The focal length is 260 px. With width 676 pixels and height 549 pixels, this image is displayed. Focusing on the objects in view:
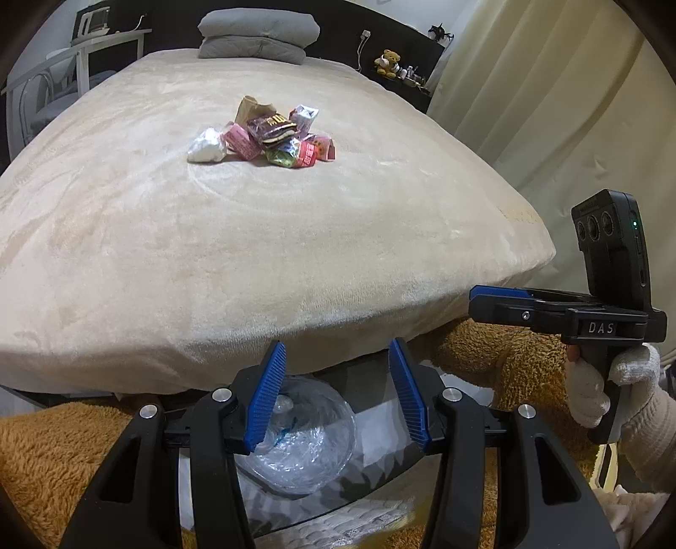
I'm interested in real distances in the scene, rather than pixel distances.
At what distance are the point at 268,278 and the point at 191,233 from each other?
9.1 cm

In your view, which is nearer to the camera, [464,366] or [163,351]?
[163,351]

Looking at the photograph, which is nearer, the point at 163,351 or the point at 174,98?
the point at 163,351

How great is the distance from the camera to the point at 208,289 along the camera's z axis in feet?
0.702

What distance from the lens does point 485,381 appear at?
385mm

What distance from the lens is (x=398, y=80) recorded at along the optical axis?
1.623 meters

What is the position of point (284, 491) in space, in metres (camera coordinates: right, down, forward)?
(-0.100, 0.382, 0.356)

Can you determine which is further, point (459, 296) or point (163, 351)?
point (459, 296)

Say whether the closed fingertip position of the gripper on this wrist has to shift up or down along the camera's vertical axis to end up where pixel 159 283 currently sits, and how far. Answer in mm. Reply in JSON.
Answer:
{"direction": "up", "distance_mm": 33}

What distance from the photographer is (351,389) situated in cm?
68.0

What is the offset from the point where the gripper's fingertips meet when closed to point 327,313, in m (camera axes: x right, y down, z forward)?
(-0.012, -0.003, 0.133)

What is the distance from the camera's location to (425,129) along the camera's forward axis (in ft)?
2.485

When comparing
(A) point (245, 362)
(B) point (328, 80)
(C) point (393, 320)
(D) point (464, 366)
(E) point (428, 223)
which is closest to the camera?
(A) point (245, 362)

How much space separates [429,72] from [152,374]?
8.977 ft

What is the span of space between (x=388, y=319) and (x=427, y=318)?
0.095 metres

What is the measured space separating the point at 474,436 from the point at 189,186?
324mm

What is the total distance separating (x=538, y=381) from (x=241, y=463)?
1.694ft

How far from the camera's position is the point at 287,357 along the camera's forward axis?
288 millimetres

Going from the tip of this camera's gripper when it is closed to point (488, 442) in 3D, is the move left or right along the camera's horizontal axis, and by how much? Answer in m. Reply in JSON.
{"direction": "right", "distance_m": 0.048}

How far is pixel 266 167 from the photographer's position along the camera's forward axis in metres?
0.319

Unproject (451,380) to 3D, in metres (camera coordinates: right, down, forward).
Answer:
(0.386, 0.340, 0.798)

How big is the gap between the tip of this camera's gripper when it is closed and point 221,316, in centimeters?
13.3

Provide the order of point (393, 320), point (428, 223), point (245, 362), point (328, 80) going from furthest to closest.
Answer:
1. point (328, 80)
2. point (428, 223)
3. point (393, 320)
4. point (245, 362)

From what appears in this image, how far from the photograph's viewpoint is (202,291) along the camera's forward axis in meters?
0.210

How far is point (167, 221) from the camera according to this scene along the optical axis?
21.6 cm

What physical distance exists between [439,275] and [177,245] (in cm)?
31.8

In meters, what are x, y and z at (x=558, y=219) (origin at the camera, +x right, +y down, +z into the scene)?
(1.109, -0.316, 0.949)
